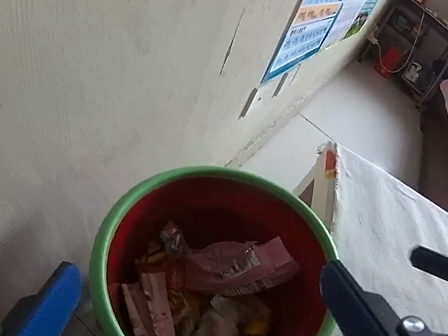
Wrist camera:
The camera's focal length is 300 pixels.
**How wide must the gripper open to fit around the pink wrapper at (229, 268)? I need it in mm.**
64 mm.

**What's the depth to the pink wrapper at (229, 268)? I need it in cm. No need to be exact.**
34 cm.

